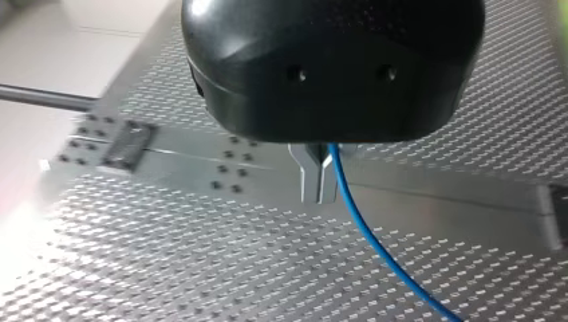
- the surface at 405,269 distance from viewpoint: 491 mm.
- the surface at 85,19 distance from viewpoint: 1939 mm.
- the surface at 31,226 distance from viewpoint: 543 mm.
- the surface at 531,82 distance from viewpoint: 700 mm.
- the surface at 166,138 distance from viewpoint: 636 mm.
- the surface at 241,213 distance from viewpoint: 546 mm.
